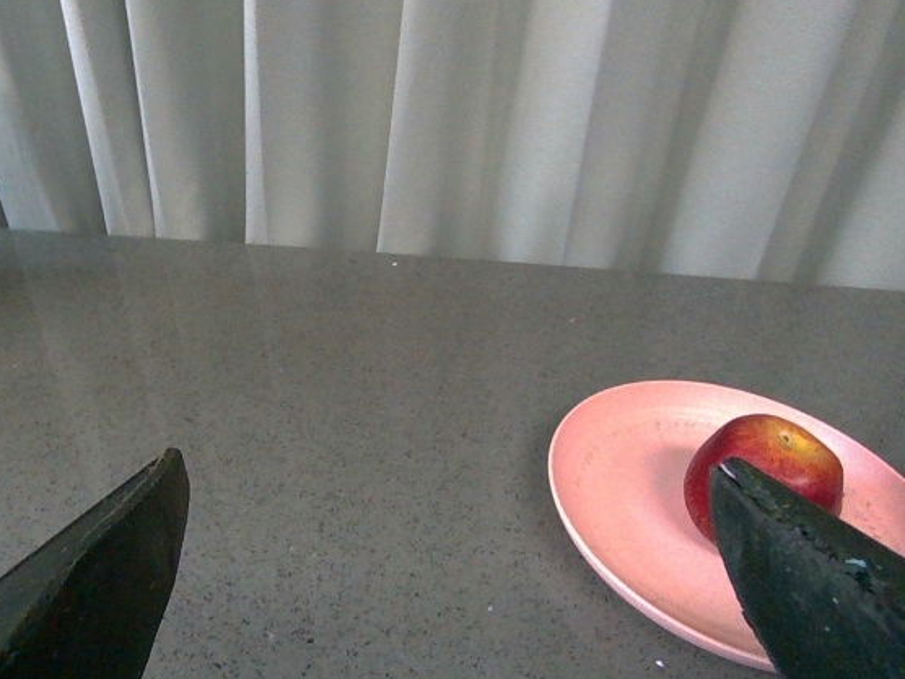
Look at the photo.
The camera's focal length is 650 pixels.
the plate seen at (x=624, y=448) left-right relation to gripper: Right.
fingertip-to-apple distance: 335mm.
camera-to-plate distance: 463mm.
